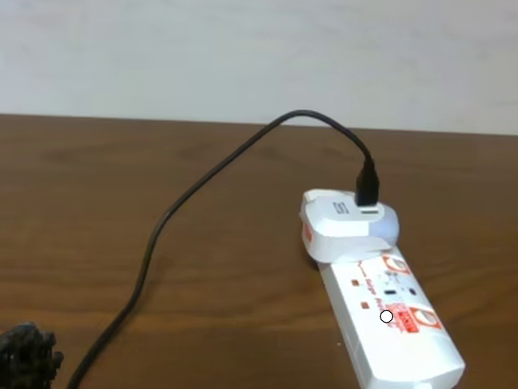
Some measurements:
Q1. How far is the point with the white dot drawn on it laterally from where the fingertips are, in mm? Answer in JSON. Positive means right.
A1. {"right_mm": 67}

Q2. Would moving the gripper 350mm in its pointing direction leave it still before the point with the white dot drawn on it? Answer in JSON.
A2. {"answer": false}

